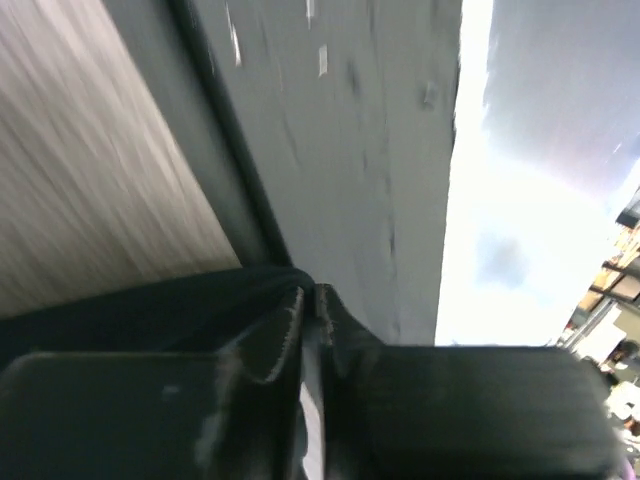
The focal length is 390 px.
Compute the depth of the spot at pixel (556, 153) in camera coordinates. Roughly 303 millimeters
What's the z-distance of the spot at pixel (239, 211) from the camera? Roughly 144 millimeters
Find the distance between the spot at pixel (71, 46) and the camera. Roughly 91 millimeters
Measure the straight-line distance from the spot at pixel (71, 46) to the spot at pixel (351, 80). Roughly 87 millimeters
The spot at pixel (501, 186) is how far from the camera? Roughly 270 millimeters
